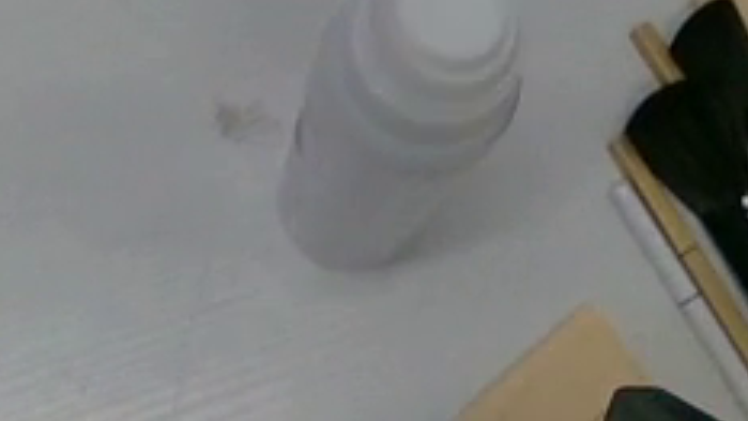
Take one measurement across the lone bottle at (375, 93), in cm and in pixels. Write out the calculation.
True size ≈ 4.0 cm
Edge pixels: (318, 45), (467, 172)
Size in pixels = √((467 − 318)² + (172 − 45)²) = 196 px
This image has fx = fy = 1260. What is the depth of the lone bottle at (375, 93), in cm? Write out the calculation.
Depth = focal length × true size ÷ size in pixels = 1260 × 4.0 ÷ 196 = 25.7 cm
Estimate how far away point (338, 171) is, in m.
0.282
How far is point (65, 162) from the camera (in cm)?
37.0
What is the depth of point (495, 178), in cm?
37.8
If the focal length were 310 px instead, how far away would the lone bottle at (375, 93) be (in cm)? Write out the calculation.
Depth = focal length × true size ÷ size in pixels = 310 × 4.0 ÷ 196 = 6.3 cm
